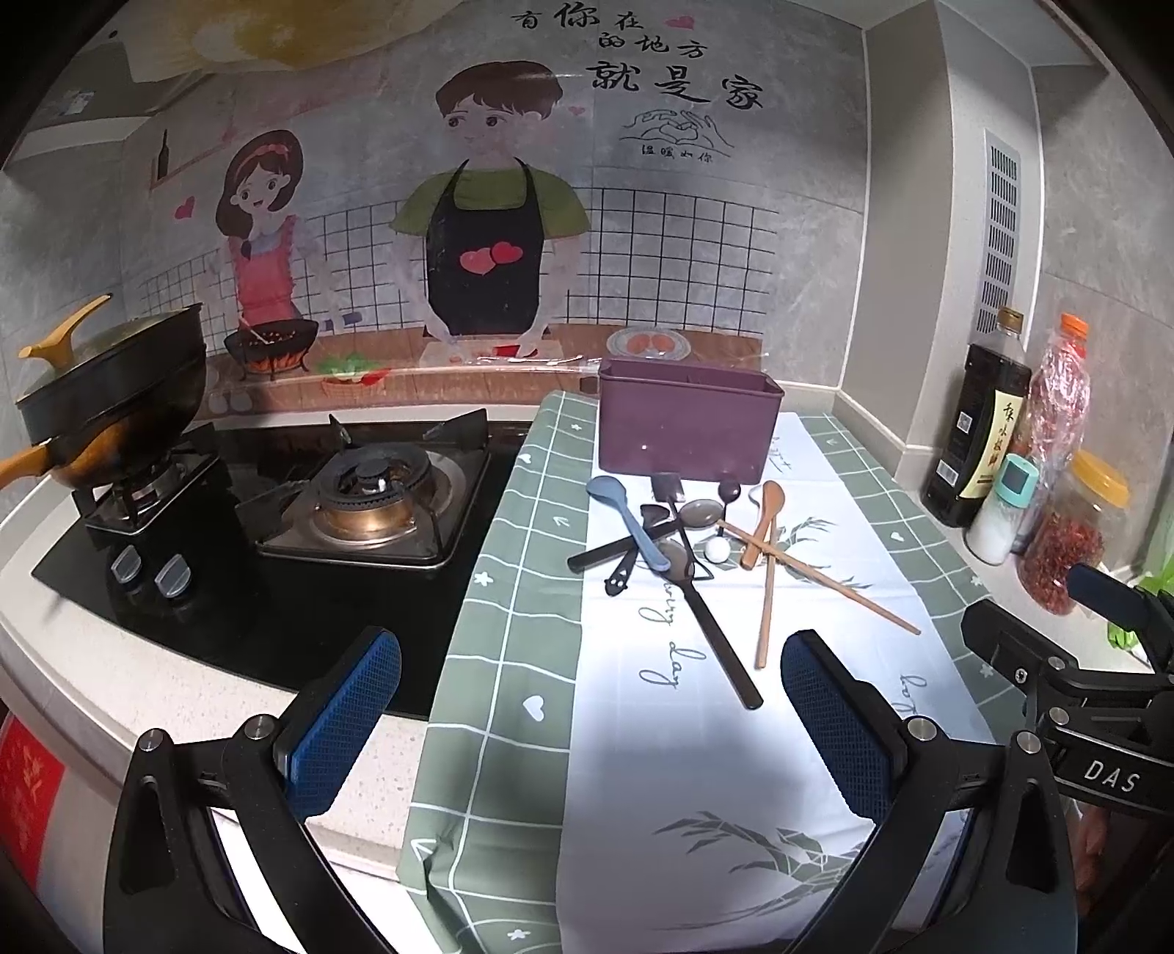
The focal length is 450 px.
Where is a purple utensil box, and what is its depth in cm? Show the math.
Position in the image: (688, 426)
Opposite edges: (599, 412), (774, 429)
Size in the image = √((774 − 599)² + (429 − 412)²) = 176 px
Real size ≈ 18.1 cm
Depth = focal length × real size ÷ size in the image = 450 × 18.1 ÷ 176 = 46.3 cm
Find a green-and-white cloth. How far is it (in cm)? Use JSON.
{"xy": [514, 661], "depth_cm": 25.8}
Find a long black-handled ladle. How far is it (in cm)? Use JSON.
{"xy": [712, 629], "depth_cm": 29.8}
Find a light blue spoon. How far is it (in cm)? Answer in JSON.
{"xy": [632, 518], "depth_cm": 40.1}
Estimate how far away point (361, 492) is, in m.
0.38
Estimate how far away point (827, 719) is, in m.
0.08
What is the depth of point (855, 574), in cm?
35.0
